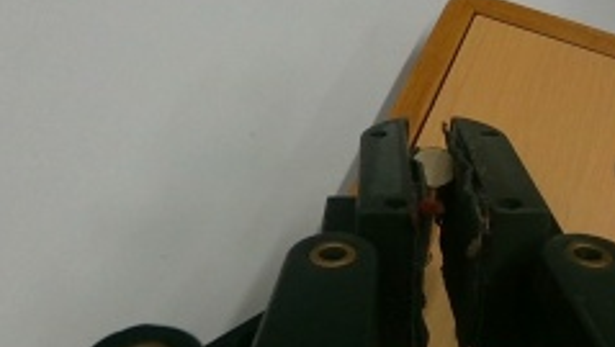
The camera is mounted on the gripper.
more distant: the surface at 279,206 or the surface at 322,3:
the surface at 322,3
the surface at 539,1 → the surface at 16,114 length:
176 millimetres
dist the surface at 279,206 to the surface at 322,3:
79 millimetres
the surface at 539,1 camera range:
187 millimetres
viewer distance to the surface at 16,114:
184 millimetres
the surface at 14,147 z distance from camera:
178 millimetres
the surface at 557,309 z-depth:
64 millimetres
